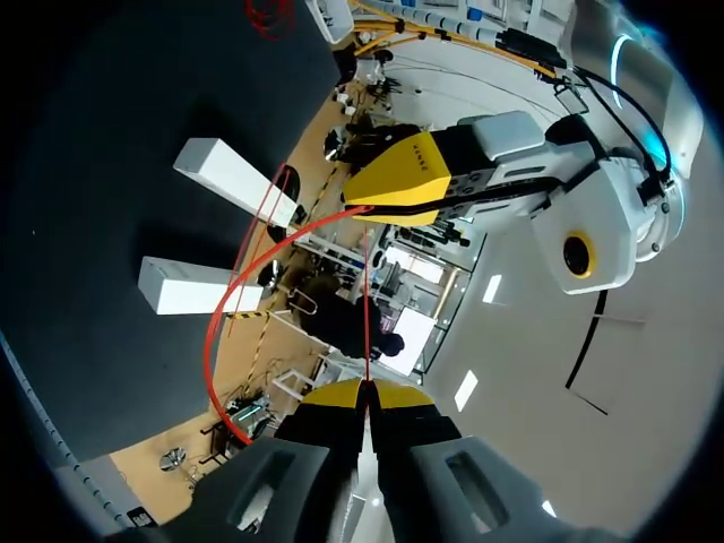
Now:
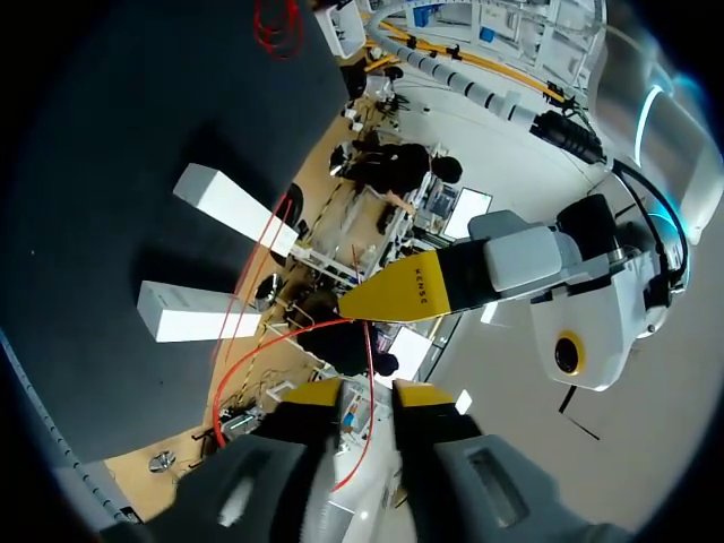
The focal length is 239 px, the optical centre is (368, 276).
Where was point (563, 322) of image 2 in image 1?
[567, 222]
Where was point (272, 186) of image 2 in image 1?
[269, 158]
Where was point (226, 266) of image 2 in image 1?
[226, 242]
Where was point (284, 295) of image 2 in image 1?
[286, 282]
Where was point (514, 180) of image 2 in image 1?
hidden
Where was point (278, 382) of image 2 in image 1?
[284, 371]
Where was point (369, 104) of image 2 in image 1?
[360, 88]
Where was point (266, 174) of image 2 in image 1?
[263, 149]
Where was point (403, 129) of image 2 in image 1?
[395, 111]
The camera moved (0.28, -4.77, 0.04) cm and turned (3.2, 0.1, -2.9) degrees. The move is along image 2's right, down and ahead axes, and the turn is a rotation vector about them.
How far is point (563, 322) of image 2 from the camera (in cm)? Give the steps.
In image 1: (567, 222)
Lens distortion: too large to triangulate
Depth by eye ≈ 10.4 cm
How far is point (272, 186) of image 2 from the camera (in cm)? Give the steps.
In image 1: (269, 158)
Lens distortion: too large to triangulate
Depth by eye ≈ 51.3 cm
